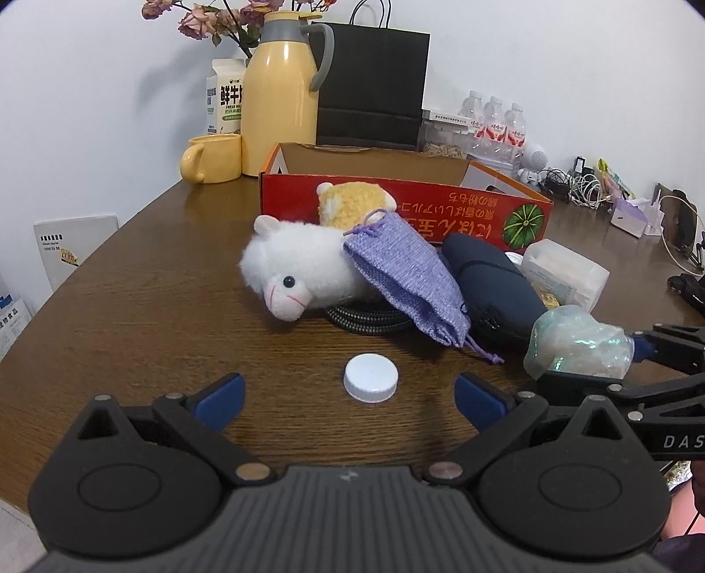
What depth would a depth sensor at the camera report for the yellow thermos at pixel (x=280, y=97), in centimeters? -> 46.1cm
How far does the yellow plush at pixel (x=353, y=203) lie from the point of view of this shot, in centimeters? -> 23.3cm
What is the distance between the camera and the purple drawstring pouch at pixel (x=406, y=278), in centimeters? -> 18.3cm
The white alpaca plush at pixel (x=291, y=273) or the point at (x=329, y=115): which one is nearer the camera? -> The white alpaca plush at pixel (x=291, y=273)
